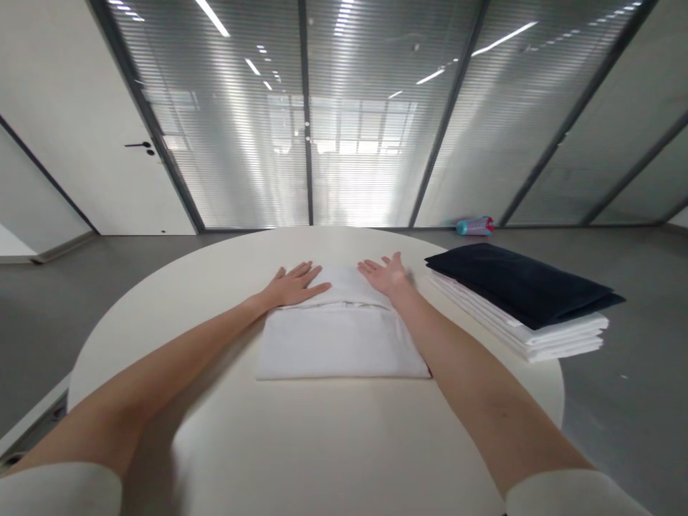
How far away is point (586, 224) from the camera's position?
3267 millimetres

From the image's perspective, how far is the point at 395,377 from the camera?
11.70 inches

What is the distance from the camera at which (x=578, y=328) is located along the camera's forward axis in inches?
13.97

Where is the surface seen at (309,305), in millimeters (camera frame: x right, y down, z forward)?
(-64, 116, 417)

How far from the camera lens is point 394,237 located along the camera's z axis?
0.750 m

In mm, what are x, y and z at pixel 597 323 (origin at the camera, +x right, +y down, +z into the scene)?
(385, 131, 361)

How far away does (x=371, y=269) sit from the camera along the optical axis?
0.525 m

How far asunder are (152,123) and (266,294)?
2073 millimetres

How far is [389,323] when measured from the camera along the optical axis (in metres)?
0.376

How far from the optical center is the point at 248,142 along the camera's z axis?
134.78 inches

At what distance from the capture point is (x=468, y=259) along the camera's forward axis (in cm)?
42.4

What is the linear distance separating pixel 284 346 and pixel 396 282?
0.243 metres

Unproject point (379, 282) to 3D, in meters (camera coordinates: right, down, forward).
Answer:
(0.072, 0.068, 0.467)

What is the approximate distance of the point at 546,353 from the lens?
1.137 feet

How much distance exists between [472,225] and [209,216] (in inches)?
160.57
